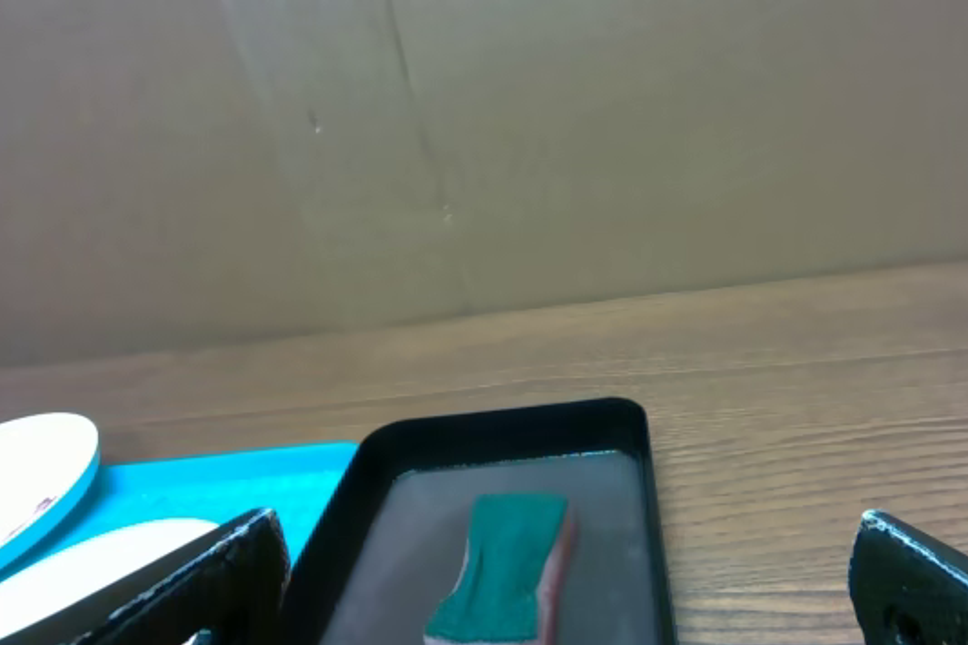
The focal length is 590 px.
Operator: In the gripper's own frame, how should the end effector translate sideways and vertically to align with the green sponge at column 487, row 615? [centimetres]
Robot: left: 4 cm / down: 16 cm
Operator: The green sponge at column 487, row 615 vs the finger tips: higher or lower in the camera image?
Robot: lower
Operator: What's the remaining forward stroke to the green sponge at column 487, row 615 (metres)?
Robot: 0.12 m
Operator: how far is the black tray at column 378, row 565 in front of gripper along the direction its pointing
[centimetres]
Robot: 18 cm
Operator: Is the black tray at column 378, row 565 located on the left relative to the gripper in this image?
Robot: yep
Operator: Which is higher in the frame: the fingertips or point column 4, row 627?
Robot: the fingertips
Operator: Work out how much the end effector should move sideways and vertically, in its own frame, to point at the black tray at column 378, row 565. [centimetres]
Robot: left: 11 cm / down: 20 cm
